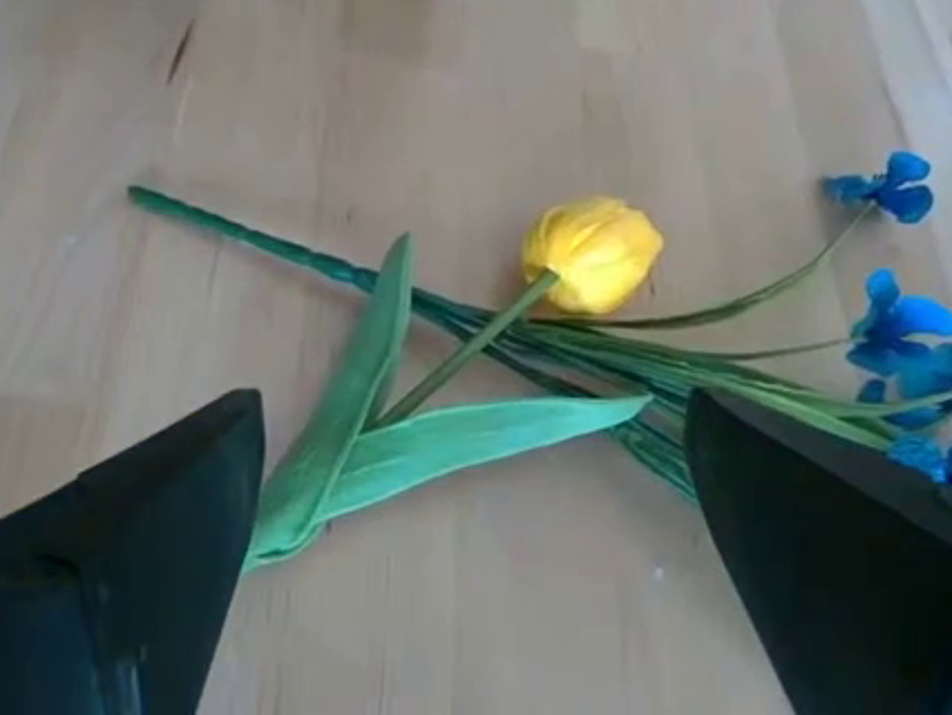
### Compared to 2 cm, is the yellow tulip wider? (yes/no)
yes

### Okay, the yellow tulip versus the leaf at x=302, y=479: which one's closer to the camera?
the leaf

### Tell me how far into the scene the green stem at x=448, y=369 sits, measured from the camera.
19.1 cm

